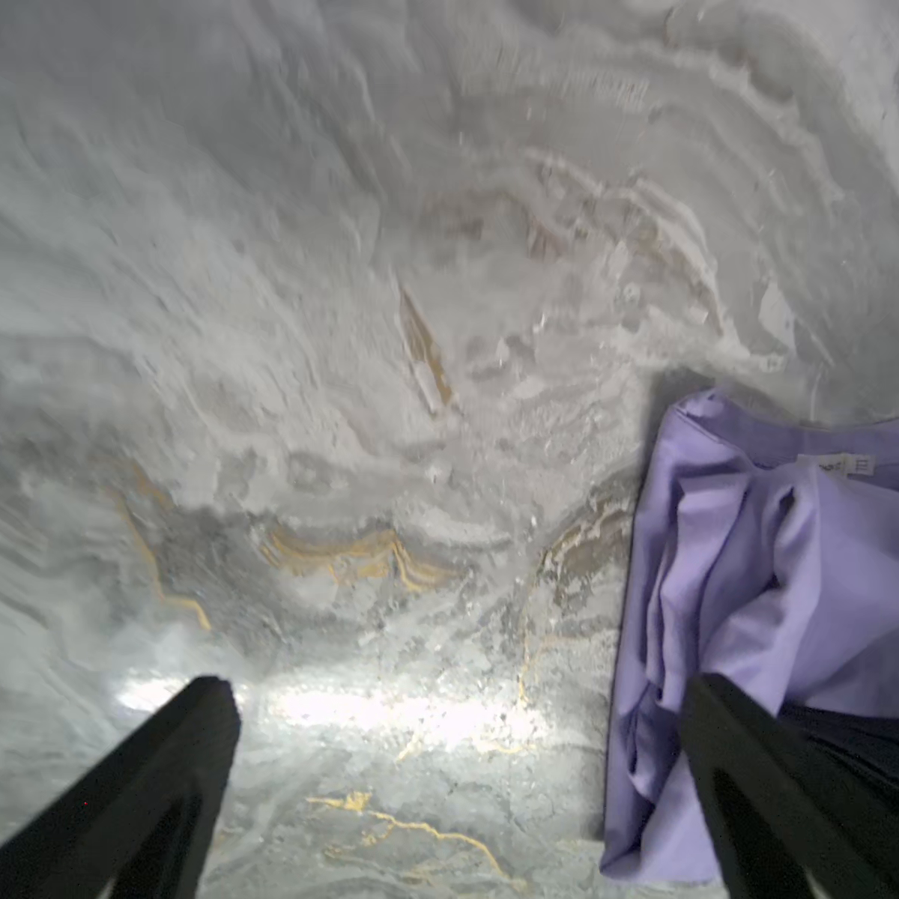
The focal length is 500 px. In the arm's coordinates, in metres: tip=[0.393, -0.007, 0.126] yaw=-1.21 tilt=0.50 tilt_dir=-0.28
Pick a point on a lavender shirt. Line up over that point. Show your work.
Lavender shirt: pixel (808, 578)
Going straight down, the gripper lands at: (374, 535)
Gap right in the image ≈ 0.176 m
Gap up in the image ≈ -0.020 m
Image right, in the arm's axes = (cos(yaw), sin(yaw)) = (cos(-1.21), sin(-1.21)) = (0.353, -0.936)
Image up, in the arm's axes = (-sin(yaw), cos(yaw)) = (0.936, 0.353)
Move = gap right * image right + gap up * image up = 0.176 * (0.353, -0.936) + (-0.020) * (0.936, 0.353) = (0.043, -0.172) m
Goal = tip + move = (0.393, -0.007) + (0.043, -0.172) = (0.436, -0.179) m
Distance to move = sqrt(0.043^2 + (-0.172)^2) = 0.177 m
Lined up already (within 0.02 m)? 0.177 >= 0.02, so no
